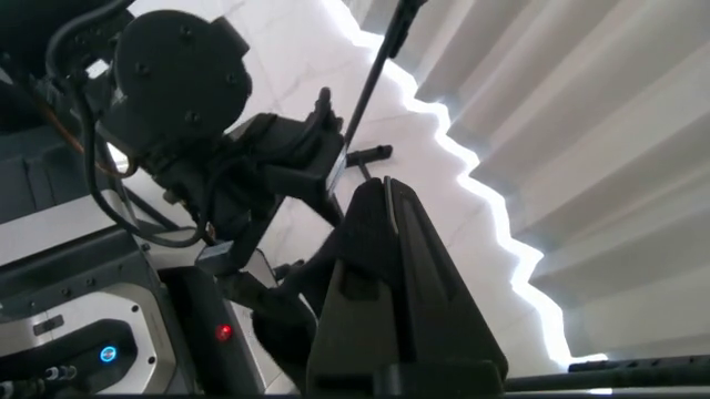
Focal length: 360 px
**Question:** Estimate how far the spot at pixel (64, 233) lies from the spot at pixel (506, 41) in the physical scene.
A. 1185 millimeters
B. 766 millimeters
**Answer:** A.

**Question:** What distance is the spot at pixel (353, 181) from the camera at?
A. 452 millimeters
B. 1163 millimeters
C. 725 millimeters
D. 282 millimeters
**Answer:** B.

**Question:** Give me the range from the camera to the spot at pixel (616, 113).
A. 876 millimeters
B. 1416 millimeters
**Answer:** A.

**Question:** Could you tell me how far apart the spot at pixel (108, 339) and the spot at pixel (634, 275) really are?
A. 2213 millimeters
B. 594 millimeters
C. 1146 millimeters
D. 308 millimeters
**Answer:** C.

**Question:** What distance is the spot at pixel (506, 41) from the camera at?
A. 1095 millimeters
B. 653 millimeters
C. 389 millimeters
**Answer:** A.

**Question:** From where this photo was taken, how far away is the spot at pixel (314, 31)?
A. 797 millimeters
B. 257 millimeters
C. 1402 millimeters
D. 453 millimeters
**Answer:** C.

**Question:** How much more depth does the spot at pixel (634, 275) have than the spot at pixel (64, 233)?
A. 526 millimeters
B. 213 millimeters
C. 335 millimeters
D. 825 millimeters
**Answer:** A.

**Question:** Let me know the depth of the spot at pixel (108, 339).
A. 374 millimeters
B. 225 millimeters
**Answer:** A.

